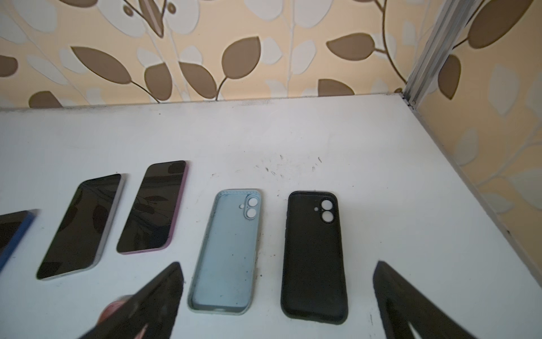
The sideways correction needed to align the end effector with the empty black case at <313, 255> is 0.048 m right.
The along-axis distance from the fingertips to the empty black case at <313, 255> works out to 0.108 m.
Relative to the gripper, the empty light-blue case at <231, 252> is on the left.
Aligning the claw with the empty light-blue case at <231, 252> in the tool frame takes 0.059 m left and 0.124 m down.
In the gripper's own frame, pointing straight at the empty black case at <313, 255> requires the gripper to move down.
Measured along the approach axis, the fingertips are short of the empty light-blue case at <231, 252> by 0.117 m.
